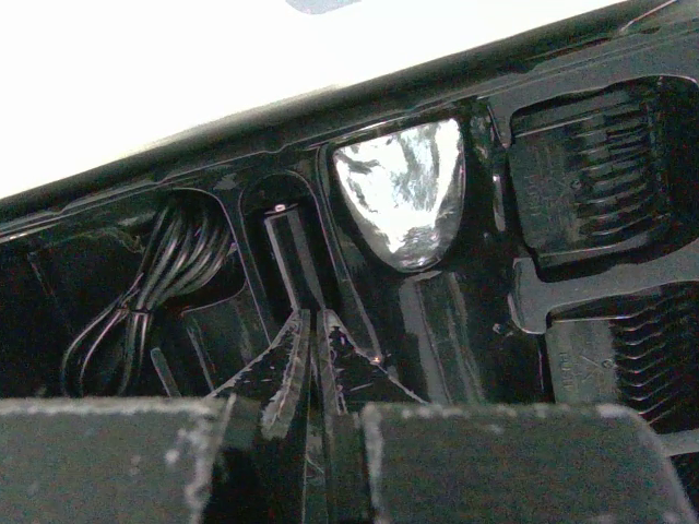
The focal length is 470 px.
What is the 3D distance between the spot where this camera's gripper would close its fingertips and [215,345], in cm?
5.6

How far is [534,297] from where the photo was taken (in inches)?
5.81

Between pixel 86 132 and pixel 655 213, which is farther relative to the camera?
pixel 655 213

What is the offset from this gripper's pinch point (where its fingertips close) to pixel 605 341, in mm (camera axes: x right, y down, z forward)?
(92, 7, 5)

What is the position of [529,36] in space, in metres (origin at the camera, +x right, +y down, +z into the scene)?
(0.047, -0.060, 0.128)

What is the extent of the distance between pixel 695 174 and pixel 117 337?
20.1 cm

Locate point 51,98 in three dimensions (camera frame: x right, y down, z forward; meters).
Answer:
(-0.081, -0.044, 0.121)

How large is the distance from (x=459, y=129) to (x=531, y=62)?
2.6cm

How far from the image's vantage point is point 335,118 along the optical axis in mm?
131

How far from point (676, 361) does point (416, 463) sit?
0.159 meters

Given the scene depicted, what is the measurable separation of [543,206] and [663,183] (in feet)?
0.111

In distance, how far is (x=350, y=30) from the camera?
0.394 ft

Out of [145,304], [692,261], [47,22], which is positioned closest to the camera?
[47,22]

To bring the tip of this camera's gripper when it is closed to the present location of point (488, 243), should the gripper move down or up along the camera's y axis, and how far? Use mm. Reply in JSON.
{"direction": "up", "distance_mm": 23}

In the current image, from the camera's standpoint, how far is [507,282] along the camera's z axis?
14.9 centimetres

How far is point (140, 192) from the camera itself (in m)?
0.133

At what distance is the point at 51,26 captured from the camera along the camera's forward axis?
0.386 ft

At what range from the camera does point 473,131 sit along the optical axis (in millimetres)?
140

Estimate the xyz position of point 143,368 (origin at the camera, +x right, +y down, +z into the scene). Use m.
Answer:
(-0.081, 0.042, 0.178)

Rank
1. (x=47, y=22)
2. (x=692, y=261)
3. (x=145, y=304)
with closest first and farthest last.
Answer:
1. (x=47, y=22)
2. (x=692, y=261)
3. (x=145, y=304)

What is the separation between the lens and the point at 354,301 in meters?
0.147

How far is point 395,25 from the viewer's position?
0.120 metres

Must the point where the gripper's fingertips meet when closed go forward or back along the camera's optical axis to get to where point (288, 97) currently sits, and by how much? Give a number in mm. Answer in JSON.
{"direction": "back", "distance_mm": 27}

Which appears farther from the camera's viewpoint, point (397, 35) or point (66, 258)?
point (66, 258)

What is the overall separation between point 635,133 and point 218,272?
137 millimetres

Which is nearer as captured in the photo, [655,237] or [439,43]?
[439,43]

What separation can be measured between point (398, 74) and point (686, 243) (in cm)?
9.7
